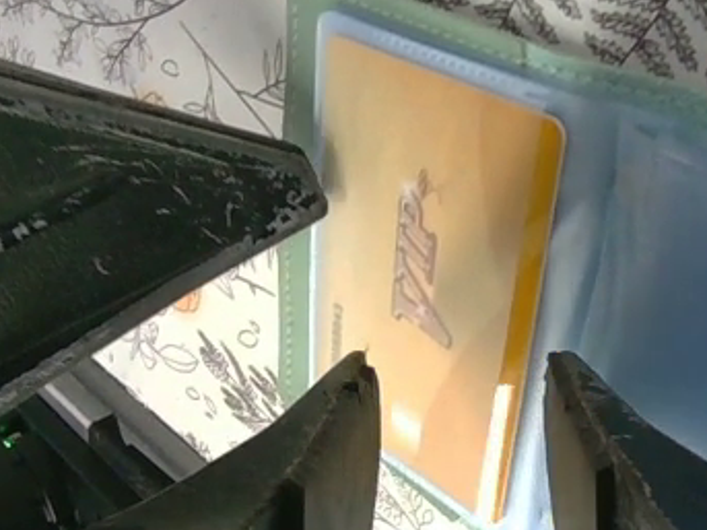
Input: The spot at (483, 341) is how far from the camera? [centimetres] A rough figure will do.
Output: 17 centimetres
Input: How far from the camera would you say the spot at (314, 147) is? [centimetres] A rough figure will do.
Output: 19 centimetres
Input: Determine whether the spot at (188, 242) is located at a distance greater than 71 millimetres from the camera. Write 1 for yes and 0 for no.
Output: 1
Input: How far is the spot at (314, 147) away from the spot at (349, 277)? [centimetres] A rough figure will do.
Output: 3 centimetres
